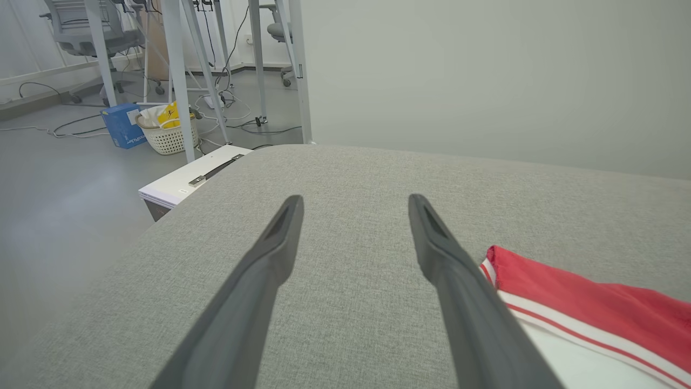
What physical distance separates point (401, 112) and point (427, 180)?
34.4 cm

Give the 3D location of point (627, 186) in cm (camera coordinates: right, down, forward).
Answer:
(39.1, 0.3, 34.8)

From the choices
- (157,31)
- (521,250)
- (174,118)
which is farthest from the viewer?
(157,31)

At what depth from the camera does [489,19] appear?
19.78 inches

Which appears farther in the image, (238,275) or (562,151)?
(562,151)

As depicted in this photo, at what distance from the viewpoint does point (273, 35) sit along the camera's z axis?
8.077 feet

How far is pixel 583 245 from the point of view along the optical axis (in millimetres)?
253

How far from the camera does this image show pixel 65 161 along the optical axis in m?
1.41

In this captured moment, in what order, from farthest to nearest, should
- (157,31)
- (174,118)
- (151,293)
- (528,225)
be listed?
(157,31) → (174,118) → (528,225) → (151,293)

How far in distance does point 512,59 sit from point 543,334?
21.09 inches

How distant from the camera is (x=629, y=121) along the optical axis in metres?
0.52

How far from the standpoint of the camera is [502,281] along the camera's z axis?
0.21 m

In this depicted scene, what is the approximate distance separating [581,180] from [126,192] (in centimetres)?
151.2

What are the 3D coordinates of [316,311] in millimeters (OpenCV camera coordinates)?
(-24, 104, 213)

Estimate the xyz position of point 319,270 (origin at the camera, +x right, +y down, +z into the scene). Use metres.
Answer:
(-0.024, 0.081, 0.244)

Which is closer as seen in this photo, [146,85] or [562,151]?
[562,151]

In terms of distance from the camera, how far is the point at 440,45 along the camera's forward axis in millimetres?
552

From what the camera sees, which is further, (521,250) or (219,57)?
(219,57)

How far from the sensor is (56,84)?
86.10 inches

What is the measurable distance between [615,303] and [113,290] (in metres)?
0.43

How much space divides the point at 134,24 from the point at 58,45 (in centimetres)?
79.0

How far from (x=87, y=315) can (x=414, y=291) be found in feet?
0.94

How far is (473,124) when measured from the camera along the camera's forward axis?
622 millimetres
